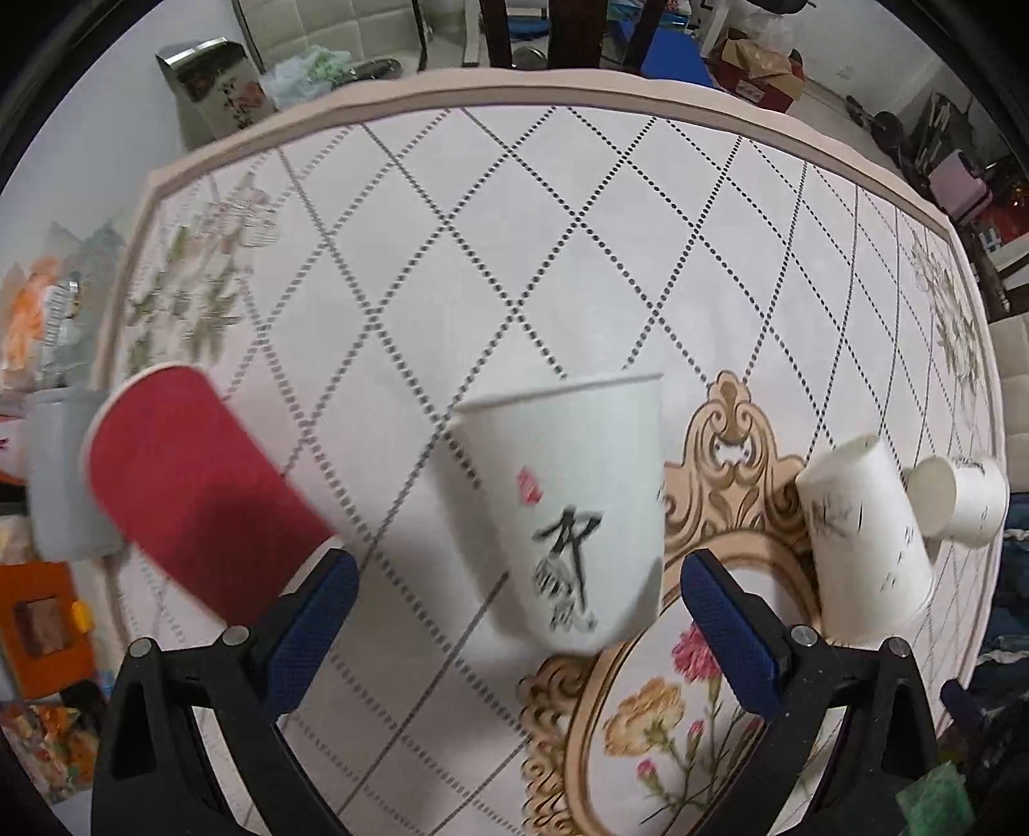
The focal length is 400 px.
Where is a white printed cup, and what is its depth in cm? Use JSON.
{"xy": [570, 462], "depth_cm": 10.8}
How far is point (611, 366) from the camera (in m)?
0.175
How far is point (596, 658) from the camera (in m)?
0.164
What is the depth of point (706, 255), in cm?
18.1
